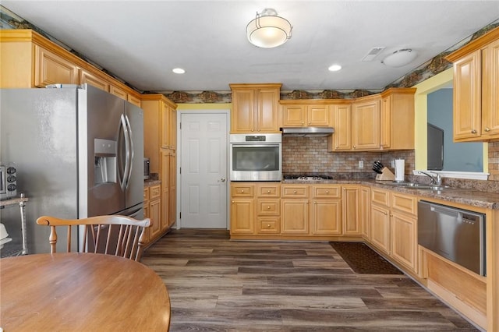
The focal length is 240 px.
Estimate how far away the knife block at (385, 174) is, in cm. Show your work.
Edges: (375, 175), (395, 175)
True size ≈ 28.9 cm
Size in the image = 395 − 375 = 20 px
Depth = focal length × true size ÷ size in the image = 240 × 28.9 ÷ 20 = 346.8 cm
